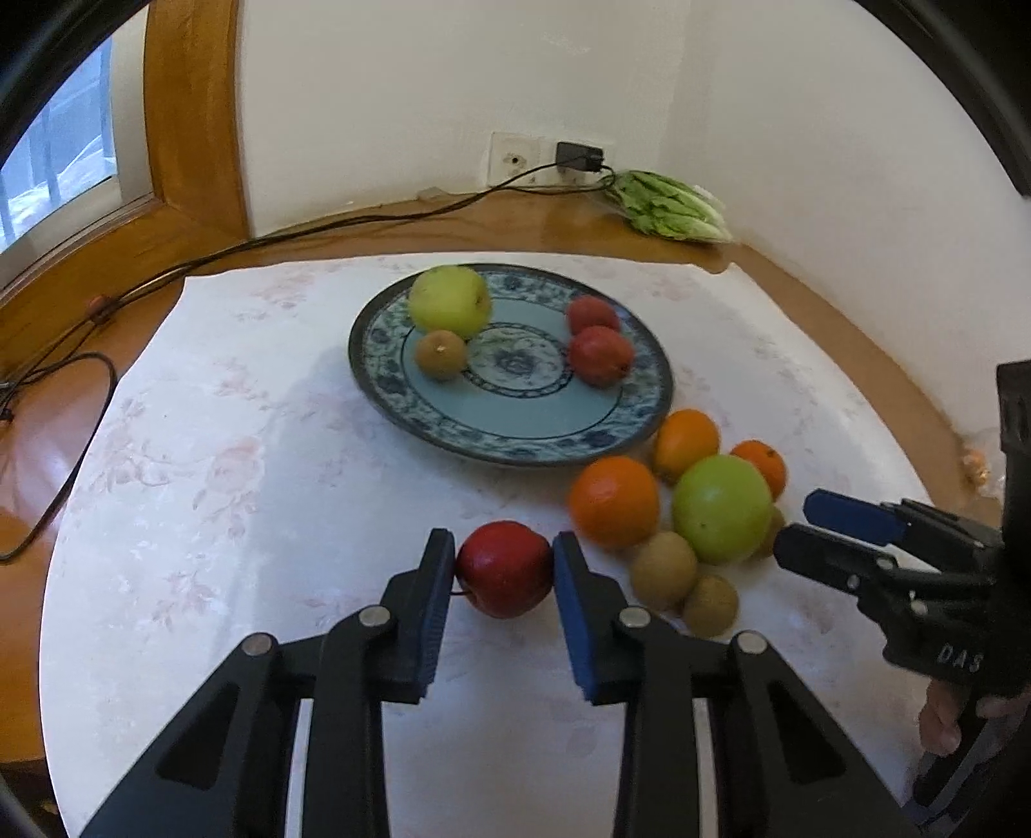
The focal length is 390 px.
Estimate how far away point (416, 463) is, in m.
0.166
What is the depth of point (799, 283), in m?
0.492
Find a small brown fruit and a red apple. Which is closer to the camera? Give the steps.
Small brown fruit: pixel (440, 353), depth ≈ 17.9 cm
Red apple: pixel (506, 569), depth ≈ 10.5 cm
Depths: 10.5 < 17.9
Answer: red apple
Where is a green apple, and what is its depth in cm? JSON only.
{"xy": [450, 300], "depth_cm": 18.7}
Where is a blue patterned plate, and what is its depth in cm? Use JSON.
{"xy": [516, 426], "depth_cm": 18.1}
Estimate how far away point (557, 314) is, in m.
0.248
